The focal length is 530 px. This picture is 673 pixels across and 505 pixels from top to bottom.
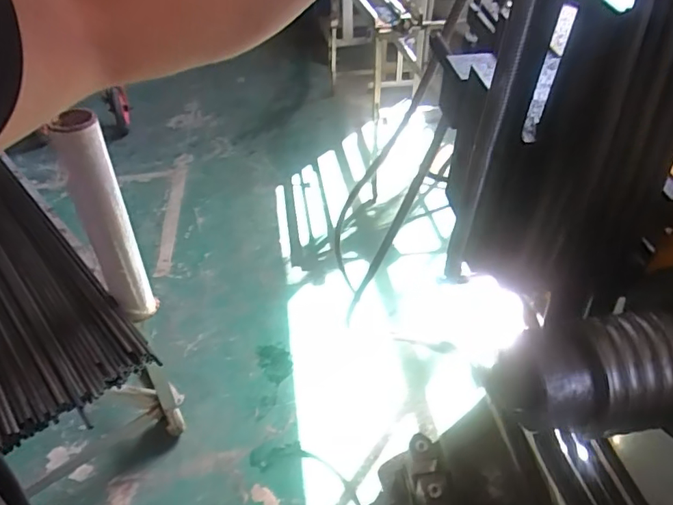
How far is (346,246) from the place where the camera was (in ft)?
7.898

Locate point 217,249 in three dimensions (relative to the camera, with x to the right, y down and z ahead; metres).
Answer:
(-0.530, -0.014, 2.354)

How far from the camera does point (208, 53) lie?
323mm

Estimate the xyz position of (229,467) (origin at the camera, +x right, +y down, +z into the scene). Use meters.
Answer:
(-0.317, 0.637, 1.558)

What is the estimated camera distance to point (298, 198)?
2.675 metres

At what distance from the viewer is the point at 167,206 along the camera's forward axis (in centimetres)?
258.5

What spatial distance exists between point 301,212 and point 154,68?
2340 millimetres

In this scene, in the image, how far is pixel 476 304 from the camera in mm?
1998

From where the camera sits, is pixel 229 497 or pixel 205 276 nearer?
pixel 229 497

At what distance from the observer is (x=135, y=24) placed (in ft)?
0.951

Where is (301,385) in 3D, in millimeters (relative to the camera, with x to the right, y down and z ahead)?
(-120, 464, 1836)

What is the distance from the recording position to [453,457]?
134.1 cm

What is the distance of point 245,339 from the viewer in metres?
1.956

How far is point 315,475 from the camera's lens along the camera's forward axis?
1.552 m

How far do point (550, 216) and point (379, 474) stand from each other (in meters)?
1.308

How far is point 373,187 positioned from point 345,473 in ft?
4.763

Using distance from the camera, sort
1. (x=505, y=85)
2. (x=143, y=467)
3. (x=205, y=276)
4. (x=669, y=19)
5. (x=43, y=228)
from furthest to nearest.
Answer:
1. (x=205, y=276)
2. (x=143, y=467)
3. (x=43, y=228)
4. (x=505, y=85)
5. (x=669, y=19)

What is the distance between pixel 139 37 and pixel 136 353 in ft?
3.033

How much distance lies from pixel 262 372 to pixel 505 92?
1619mm

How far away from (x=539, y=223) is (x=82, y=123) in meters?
0.858

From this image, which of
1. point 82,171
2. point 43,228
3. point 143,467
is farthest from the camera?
point 143,467

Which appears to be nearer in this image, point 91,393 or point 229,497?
point 91,393
